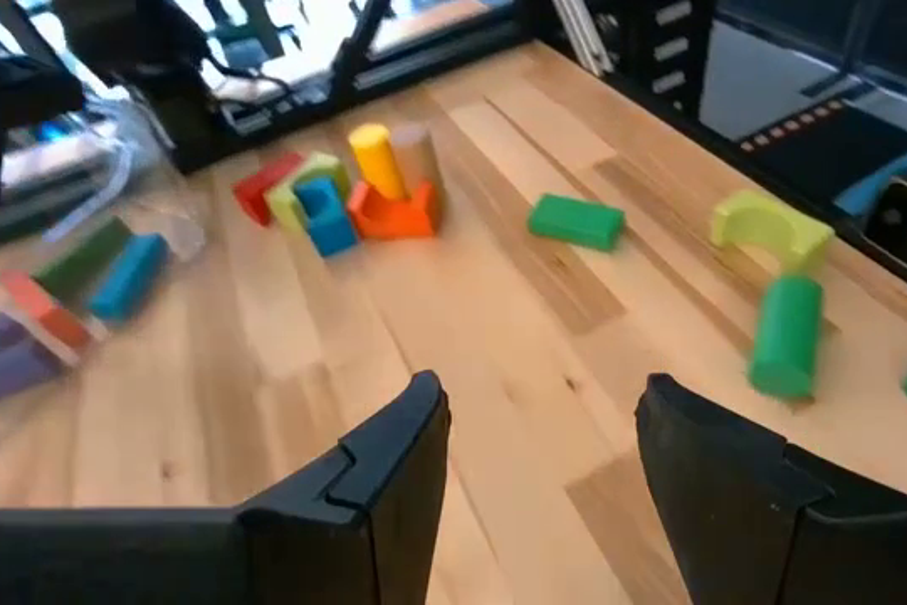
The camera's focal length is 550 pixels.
Is 0.5 meters more than the distance from the fingertips to the green block at column 576, row 220?
Answer:
Yes.
Distance from the jaw tips to the yellow cylinder along the approach axis? Reply in plain English.
Answer:
About 0.301 meters along the axis.
Fingertips: closer than 0.2 meters to the blue block at column 330, row 227?
Answer:
No.
what correction lines the end effector up with the yellow cylinder? horizontal and vertical
Reply in plain English.
Answer:
0.095 meters to the left and 0.033 meters up.
